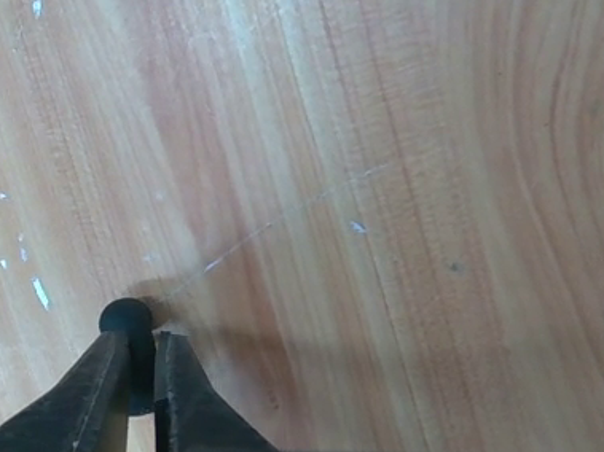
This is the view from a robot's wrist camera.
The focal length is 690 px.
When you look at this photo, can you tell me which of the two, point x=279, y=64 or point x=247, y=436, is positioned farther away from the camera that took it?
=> Point x=279, y=64.
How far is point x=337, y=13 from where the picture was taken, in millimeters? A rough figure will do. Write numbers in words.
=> One hundred thirty-seven millimetres.
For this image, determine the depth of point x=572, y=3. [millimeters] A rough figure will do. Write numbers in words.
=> One hundred twenty-seven millimetres.
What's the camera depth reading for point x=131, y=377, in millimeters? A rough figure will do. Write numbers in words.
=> One hundred fifty-one millimetres.
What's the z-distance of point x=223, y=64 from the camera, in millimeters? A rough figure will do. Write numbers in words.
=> One hundred forty-four millimetres.
